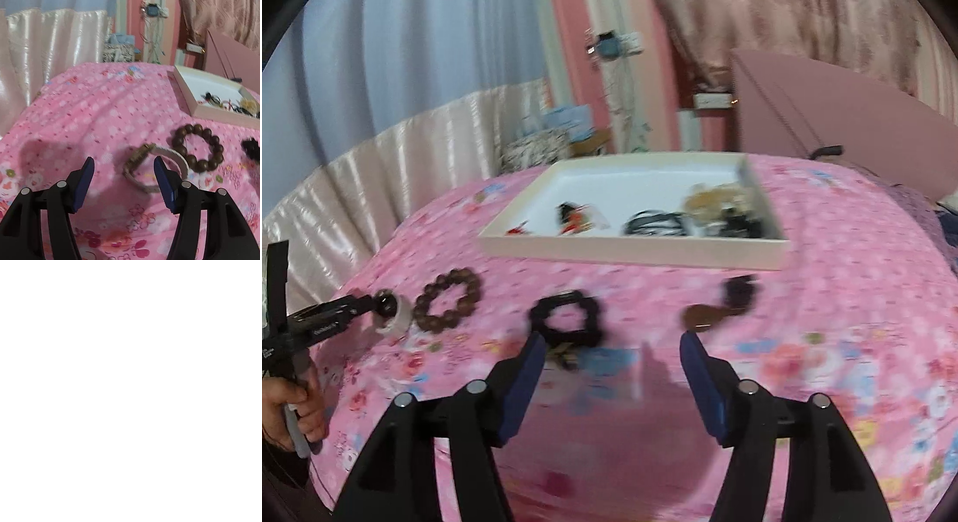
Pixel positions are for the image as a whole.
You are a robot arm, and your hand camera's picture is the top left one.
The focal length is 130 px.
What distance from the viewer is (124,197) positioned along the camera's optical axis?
0.133 metres

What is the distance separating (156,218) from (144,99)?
0.220 metres

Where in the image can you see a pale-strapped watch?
(145, 162)

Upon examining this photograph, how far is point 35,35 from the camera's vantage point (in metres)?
0.183

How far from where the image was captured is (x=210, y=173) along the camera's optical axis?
0.155 metres

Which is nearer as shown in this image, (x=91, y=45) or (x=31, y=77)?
(x=31, y=77)

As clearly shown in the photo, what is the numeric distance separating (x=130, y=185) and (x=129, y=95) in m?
0.191

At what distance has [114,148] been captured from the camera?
17.8cm

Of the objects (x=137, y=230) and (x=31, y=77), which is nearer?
(x=137, y=230)

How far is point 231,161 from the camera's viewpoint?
6.62 inches

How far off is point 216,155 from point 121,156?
14.3 cm

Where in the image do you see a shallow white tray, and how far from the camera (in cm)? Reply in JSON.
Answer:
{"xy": [229, 116], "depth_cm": 22.5}

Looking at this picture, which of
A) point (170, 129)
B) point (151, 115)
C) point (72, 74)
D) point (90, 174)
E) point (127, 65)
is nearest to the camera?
point (90, 174)

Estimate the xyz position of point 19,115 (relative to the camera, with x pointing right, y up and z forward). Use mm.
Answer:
(-250, 33, 218)

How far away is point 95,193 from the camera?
13.3cm

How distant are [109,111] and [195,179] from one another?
17.5 centimetres

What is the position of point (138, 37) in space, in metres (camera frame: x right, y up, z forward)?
(0.079, 0.758, 0.878)

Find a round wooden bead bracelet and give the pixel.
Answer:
(197, 148)

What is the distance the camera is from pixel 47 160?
0.154 m

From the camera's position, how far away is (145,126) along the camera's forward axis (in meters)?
0.214
